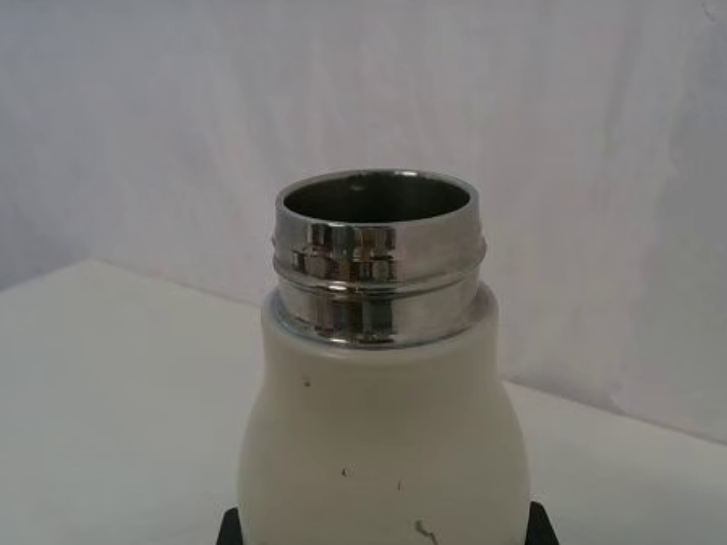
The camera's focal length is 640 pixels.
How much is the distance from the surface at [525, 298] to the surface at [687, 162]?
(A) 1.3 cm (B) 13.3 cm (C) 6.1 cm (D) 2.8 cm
(B) 13.3 cm
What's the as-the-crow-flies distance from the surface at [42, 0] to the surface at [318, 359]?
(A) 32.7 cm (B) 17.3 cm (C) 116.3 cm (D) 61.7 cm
(D) 61.7 cm
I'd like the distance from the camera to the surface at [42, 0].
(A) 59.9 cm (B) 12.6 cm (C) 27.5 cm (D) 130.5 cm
(A) 59.9 cm
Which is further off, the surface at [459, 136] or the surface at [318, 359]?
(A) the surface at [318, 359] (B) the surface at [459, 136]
(B) the surface at [459, 136]
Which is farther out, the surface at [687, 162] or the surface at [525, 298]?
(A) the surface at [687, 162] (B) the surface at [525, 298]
(B) the surface at [525, 298]
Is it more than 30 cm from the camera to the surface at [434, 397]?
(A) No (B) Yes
(A) No
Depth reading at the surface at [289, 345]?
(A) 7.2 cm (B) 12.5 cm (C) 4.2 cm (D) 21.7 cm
(B) 12.5 cm
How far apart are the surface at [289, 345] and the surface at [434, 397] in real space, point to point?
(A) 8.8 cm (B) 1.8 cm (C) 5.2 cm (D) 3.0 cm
(D) 3.0 cm
